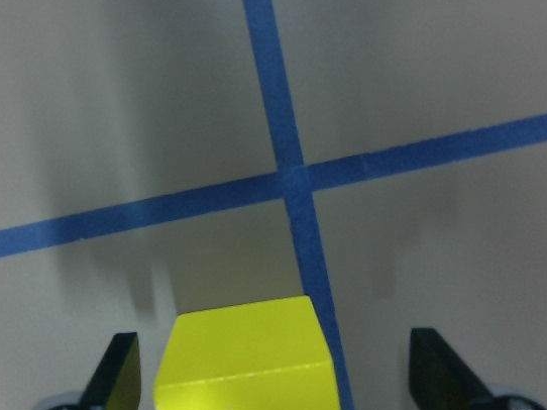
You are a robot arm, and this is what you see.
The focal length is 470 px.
Robot, how far are your fingertips from the block at (251, 360)? Report lengths in meters. Roughly is fine. Digits only.
0.03
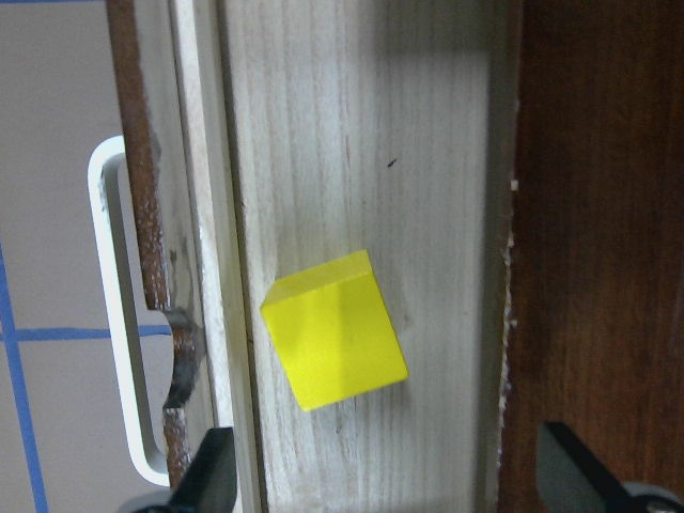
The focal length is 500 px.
Robot, how far are your fingertips from the white handle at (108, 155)? Report lengths in meters. Roughly is fine. Digits only.
0.15
